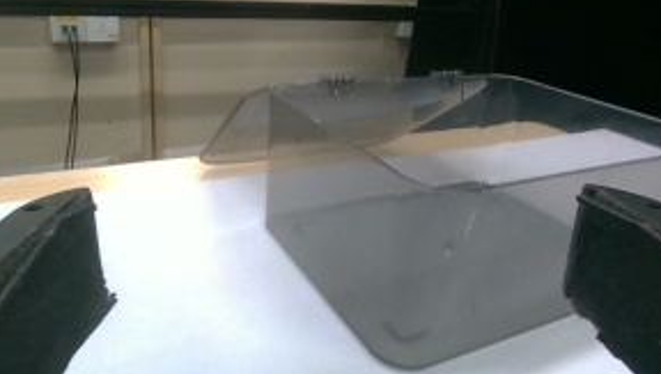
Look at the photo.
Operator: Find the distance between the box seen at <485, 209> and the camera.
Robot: roughly 8.7 in
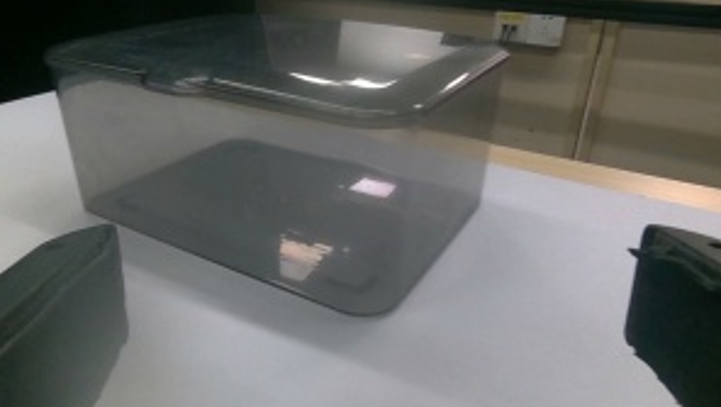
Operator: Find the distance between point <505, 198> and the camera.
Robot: roughly 14.5 in
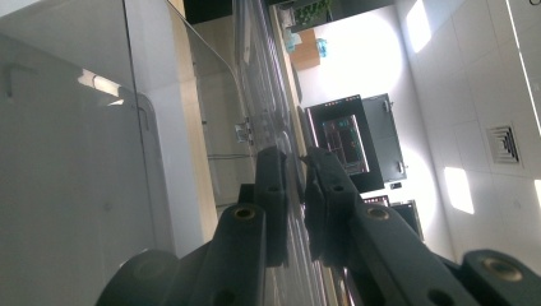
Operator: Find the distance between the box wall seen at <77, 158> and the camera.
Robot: roughly 7.7 in
